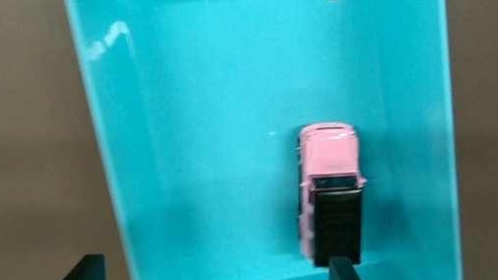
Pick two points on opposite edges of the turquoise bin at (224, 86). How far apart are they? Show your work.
Physical span ≈ 21.5 cm
Edge pixels: (101, 155), (453, 117)
Apparent span = √((453 - 101)² + (155 - 117)²) = 354 px
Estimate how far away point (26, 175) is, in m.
0.326
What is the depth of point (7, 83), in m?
0.311
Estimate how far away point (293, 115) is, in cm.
31.6
